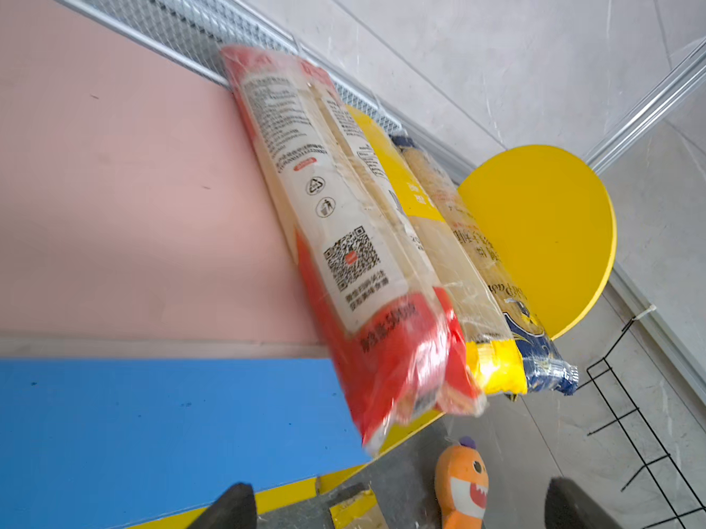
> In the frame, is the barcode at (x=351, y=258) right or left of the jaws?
left
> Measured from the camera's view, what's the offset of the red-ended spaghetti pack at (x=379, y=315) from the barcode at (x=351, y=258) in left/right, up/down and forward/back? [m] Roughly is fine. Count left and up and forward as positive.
-0.01, -0.02, -0.01
